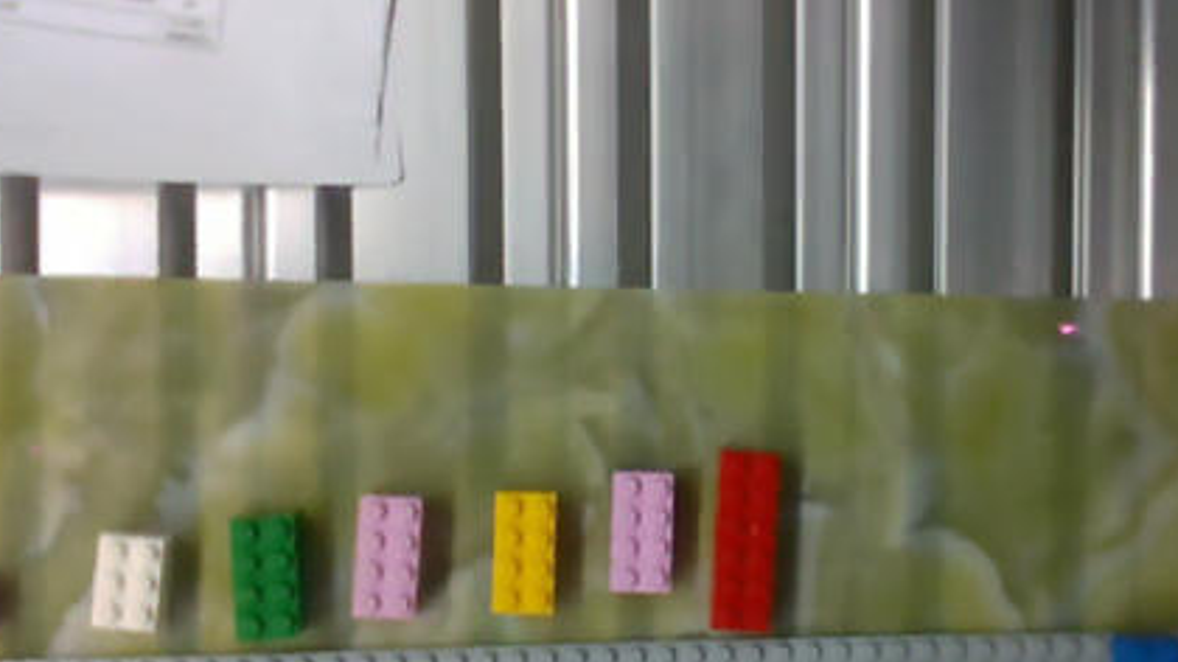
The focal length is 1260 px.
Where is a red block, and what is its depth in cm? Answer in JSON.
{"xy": [747, 469], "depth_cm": 30.9}
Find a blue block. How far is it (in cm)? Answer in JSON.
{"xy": [1145, 654], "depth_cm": 31.4}
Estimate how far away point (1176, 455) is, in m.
0.320
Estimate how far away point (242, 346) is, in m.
0.308
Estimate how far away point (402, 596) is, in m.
0.303
